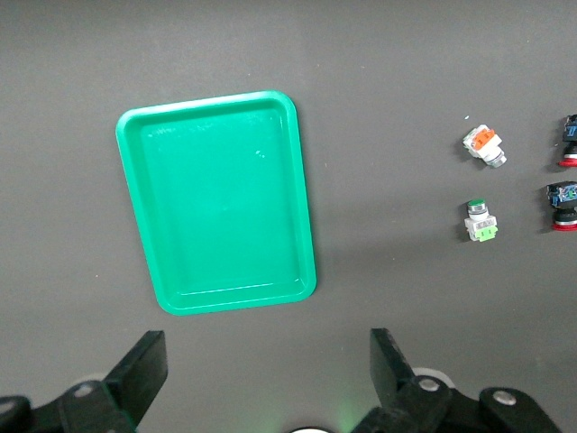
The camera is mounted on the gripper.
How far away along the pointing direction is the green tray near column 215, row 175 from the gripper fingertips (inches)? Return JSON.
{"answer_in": 15.5}
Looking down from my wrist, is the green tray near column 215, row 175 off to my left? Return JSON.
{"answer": true}
